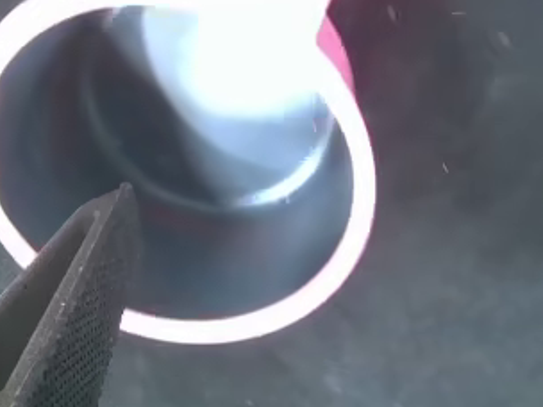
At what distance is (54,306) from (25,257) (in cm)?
5.7

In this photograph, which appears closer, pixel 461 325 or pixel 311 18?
pixel 311 18

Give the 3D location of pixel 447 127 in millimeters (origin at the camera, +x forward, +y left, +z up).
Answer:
(170, -52, 22)

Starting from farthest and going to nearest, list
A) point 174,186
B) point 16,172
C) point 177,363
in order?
point 177,363 → point 174,186 → point 16,172

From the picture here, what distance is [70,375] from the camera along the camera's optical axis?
8.8 centimetres

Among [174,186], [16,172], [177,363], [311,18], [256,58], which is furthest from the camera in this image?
[177,363]

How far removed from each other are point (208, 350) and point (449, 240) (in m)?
0.106

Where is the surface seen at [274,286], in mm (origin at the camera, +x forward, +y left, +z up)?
(152, -1, -22)

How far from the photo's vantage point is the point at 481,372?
0.224 m

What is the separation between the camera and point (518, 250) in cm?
19.0

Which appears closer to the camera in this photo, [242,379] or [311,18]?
[311,18]

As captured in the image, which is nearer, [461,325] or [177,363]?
[461,325]

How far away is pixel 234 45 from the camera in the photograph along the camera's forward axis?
0.164 m

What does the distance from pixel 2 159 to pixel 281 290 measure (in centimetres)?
7.2

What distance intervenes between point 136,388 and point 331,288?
148 mm

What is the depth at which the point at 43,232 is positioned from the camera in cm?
14.7

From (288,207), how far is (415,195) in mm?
41

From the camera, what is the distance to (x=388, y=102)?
0.168 m

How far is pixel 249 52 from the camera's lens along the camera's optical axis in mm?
165

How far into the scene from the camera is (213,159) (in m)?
0.185

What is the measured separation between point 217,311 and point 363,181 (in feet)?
0.181

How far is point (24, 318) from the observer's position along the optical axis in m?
0.090

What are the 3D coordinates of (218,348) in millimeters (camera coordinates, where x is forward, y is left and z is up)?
(232, 21, -59)
